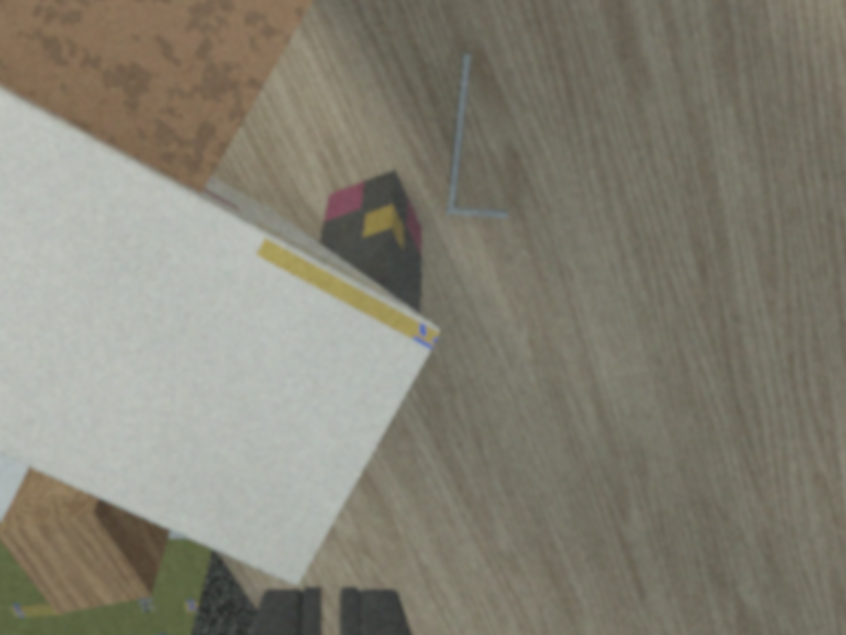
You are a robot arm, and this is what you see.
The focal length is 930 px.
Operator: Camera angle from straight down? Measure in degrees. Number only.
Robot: 35
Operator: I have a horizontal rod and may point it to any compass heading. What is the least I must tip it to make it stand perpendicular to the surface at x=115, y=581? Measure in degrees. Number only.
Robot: 90
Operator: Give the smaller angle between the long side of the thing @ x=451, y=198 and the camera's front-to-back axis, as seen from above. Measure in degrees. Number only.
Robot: 4
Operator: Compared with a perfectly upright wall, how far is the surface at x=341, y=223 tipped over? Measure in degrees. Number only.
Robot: 0
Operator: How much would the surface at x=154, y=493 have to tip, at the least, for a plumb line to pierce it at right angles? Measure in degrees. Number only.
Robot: 28
